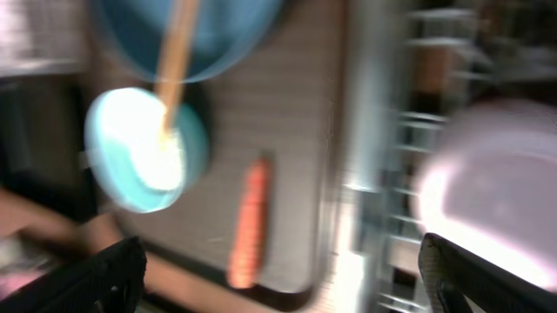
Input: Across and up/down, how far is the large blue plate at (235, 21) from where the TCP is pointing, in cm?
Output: 3.5 centimeters left, then 7.5 centimeters up
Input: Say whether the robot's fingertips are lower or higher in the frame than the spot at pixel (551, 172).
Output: lower
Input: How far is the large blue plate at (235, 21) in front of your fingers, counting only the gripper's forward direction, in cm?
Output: about 18.9 centimeters
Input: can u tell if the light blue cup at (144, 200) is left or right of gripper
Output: left
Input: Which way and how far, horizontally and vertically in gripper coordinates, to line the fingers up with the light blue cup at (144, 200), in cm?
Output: 14.1 centimeters left, then 9.7 centimeters down
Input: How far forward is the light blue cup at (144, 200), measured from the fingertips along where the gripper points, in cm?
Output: about 17.9 centimeters
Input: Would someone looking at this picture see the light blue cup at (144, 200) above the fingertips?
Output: yes
